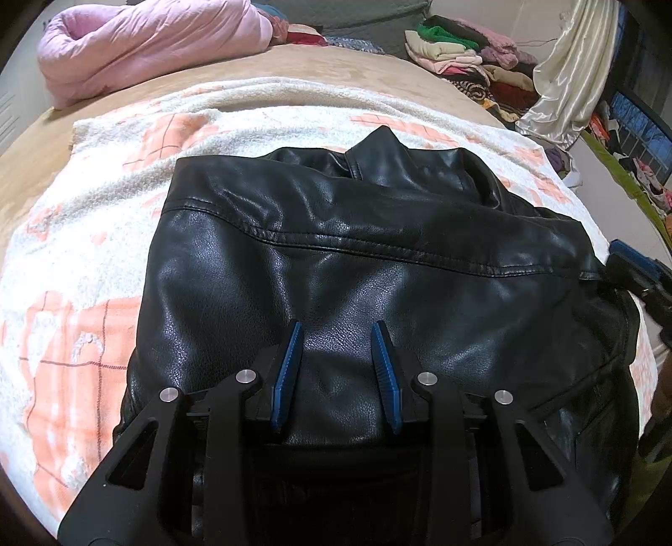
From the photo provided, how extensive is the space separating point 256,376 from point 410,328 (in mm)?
75

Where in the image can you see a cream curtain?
(576, 71)

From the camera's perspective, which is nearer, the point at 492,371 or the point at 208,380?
the point at 208,380

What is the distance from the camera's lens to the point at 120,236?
142 millimetres

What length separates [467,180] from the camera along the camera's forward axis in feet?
0.817

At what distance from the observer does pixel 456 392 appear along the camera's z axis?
0.068 meters

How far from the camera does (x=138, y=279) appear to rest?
12.8cm

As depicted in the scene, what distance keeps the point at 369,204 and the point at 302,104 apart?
0.278 metres

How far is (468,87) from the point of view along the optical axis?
1.063 m

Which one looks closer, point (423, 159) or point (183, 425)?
point (183, 425)

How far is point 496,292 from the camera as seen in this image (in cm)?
13.9

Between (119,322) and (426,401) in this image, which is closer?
(426,401)

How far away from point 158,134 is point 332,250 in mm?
246

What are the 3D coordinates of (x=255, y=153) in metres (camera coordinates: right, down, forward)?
(-0.077, -0.110, 0.225)

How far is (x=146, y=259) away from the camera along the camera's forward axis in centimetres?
13.8

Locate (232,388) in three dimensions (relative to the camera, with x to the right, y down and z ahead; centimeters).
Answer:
(-3.2, 3.7, 6.9)

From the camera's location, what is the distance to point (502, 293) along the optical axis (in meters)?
0.139

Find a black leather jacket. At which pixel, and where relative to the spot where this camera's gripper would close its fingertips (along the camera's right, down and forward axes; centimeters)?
(370, 269), offset (1.7, -3.4, -0.2)
